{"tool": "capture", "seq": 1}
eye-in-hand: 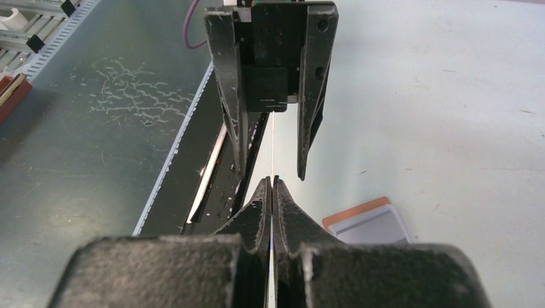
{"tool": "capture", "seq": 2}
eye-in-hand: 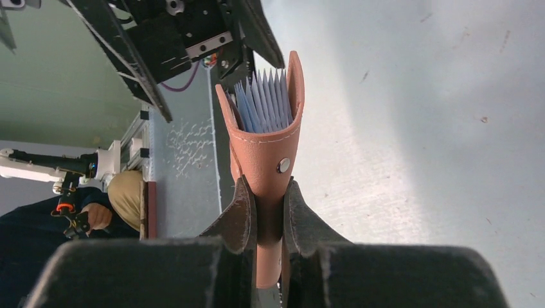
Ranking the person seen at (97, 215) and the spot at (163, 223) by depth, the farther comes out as the person seen at (97, 215).
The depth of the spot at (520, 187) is 18.6 cm.
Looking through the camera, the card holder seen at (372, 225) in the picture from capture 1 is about 37.3 cm away.
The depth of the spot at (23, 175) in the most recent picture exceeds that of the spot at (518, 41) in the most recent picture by 68.7 cm.
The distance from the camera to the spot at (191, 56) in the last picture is 25.9 cm.
